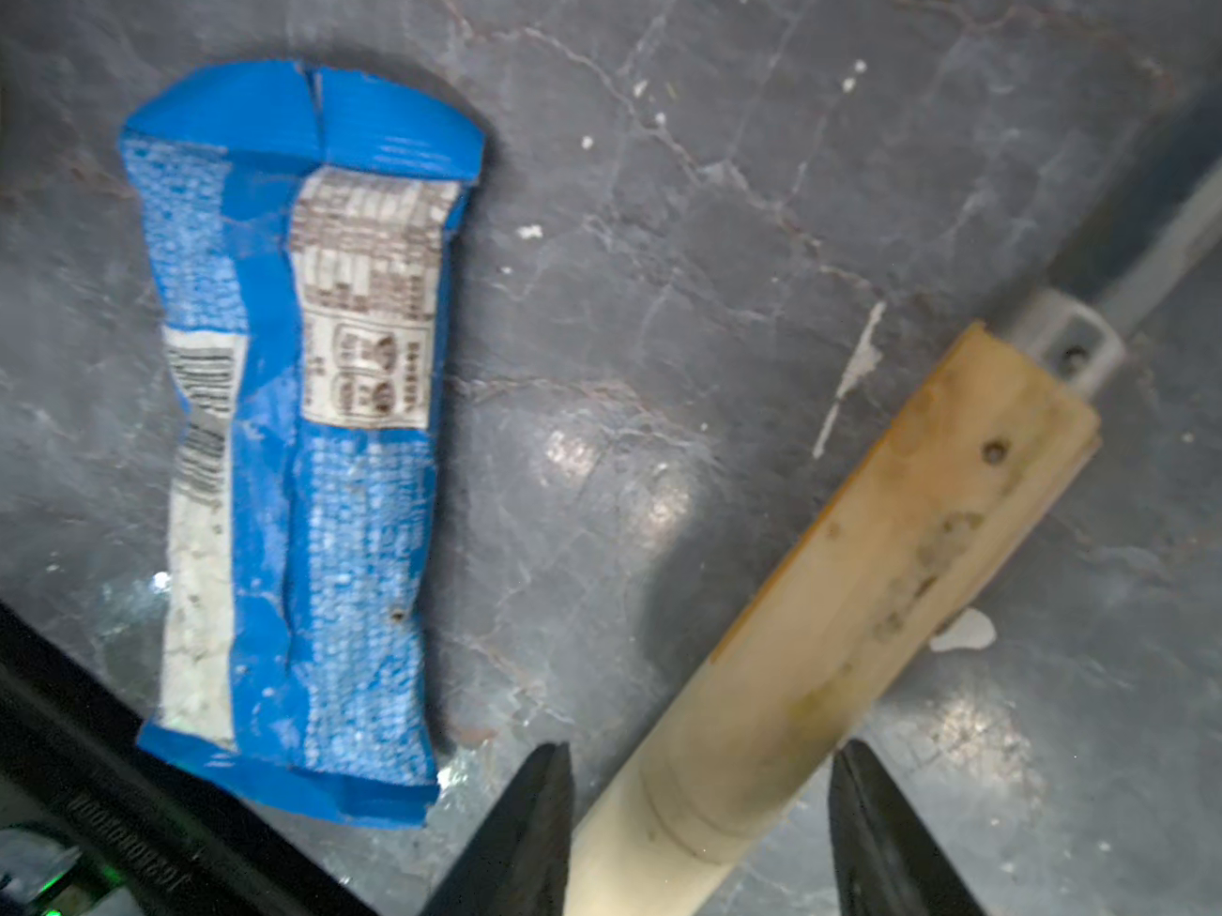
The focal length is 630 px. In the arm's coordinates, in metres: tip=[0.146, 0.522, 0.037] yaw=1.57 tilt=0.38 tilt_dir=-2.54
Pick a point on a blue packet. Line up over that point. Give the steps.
Blue packet: pixel (304, 176)
Spot straight below the gripper: (709, 772)
Offset right in the picture ≈ -0.069 m
Offset up in the picture ≈ 0.085 m
Picture right, in the arm's axes = (cos(yaw), sin(yaw)) = (cos(1.57), sin(1.57)) = (0.001, 1.000)
Picture up, in the arm's axes = (-sin(yaw), cos(yaw)) = (-1.000, 0.001)
Move = offset right × picture right + offset up × picture up = -0.069 × (0.001, 1.000) + 0.085 × (-1.000, 0.001) = (-0.085, -0.069) m
Goal = tip + move = (0.146, 0.522) + (-0.085, -0.069) = (0.061, 0.453) m
Length of the move = √((-0.085)² + (-0.069)²) = 0.109 m
Lined up already (within 0.02 m)? 0.109 ≥ 0.02, so no
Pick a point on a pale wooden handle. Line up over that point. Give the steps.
Pale wooden handle: pixel (986, 443)
Spot straight below the gripper: (709, 772)
Offset right in the picture ≈ 0.036 m
Offset up in the picture ≈ 0.049 m
Picture right, in the arm's axes = (cos(yaw), sin(yaw)) = (cos(1.57), sin(1.57)) = (0.001, 1.000)
Picture up, in the arm's axes = (-sin(yaw), cos(yaw)) = (-1.000, 0.001)
Move = offset right × picture right + offset up × picture up = 0.036 × (0.001, 1.000) + 0.049 × (-1.000, 0.001) = (-0.049, 0.036) m
Goal = tip + move = (0.146, 0.522) + (-0.049, 0.036) = (0.097, 0.558) m
Length of the move = √((-0.049)² + 0.036²) = 0.061 m
Lined up already (within 0.02 m)? 0.061 ≥ 0.02, so no
